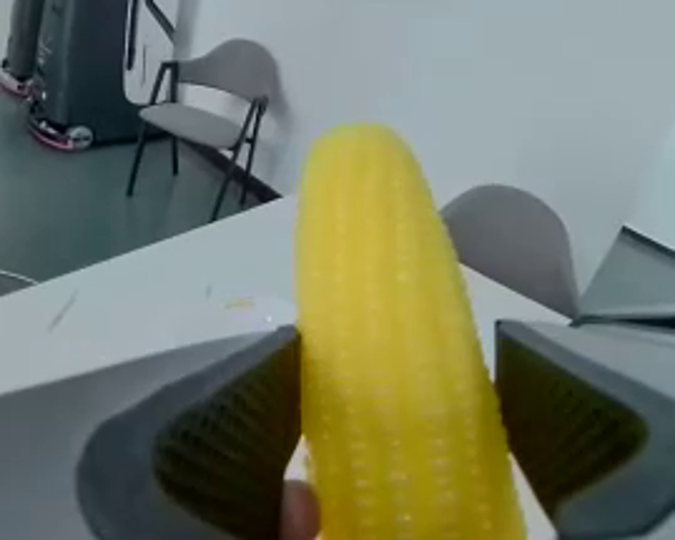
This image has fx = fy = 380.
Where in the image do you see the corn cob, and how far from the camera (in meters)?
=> <397, 408>, 0.1 metres
